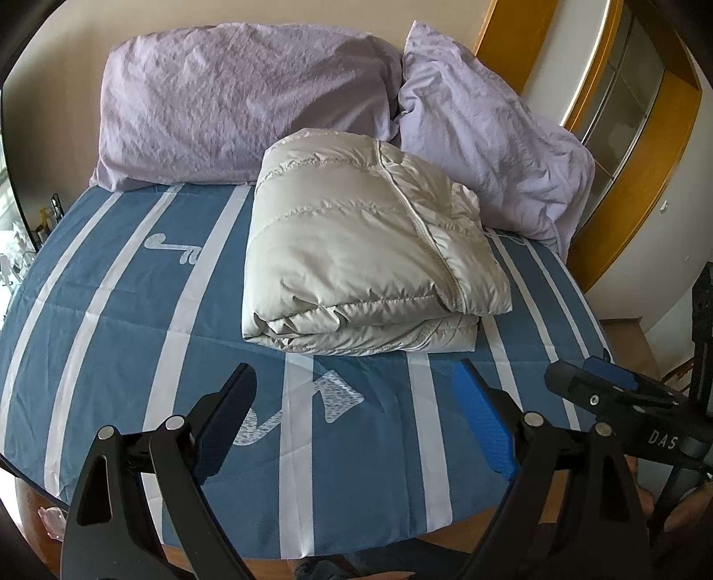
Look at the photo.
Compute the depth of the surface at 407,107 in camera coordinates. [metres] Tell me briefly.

0.441 metres, roughly.

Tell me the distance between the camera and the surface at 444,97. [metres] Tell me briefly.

About 0.415 metres from the camera.

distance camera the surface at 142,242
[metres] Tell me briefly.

0.301 metres or so.

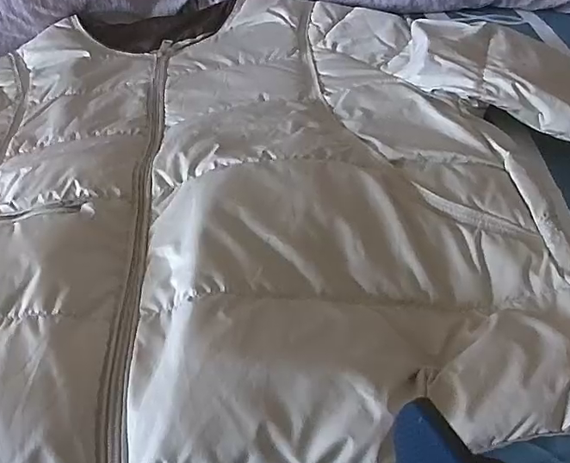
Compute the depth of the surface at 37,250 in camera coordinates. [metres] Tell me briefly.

0.295 metres, roughly.

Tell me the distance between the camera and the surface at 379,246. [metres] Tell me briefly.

About 0.304 metres from the camera.

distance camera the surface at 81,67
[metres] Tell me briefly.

0.518 metres or so.

